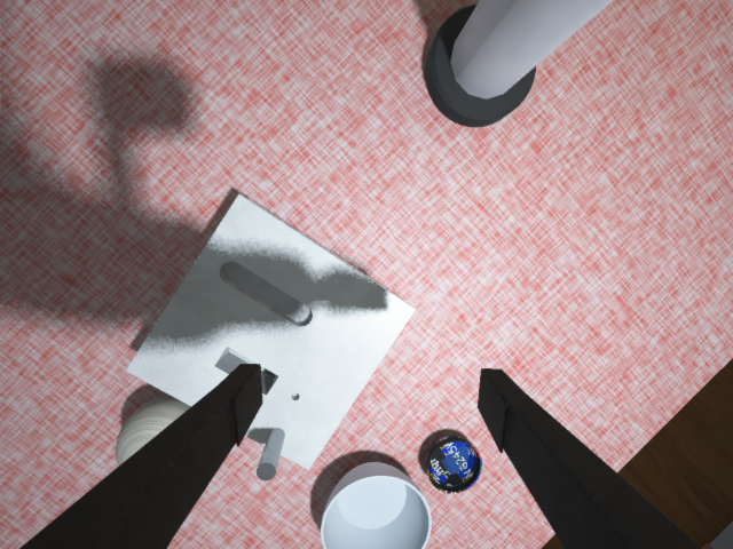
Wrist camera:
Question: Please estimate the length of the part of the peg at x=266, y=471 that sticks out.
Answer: 4.1 cm

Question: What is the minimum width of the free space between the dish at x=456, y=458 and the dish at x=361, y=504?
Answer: 1.3 cm

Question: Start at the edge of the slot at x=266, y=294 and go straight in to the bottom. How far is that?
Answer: 1.0 cm

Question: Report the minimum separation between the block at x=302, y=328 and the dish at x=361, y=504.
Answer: 3.4 cm

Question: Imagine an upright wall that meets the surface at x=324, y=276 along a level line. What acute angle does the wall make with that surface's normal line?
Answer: 0°

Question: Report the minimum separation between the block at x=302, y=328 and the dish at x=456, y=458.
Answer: 9.4 cm

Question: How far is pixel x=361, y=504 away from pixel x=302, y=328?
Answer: 19.0 cm

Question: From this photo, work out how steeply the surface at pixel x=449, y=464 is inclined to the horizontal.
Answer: 0°

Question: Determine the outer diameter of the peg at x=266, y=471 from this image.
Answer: 1.2 cm

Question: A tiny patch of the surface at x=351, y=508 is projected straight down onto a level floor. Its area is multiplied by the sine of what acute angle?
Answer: 90°

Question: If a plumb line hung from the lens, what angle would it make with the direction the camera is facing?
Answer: 8°

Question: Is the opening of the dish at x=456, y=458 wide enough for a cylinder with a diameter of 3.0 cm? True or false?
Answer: true

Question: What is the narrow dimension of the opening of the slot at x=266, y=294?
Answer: 1.7 cm

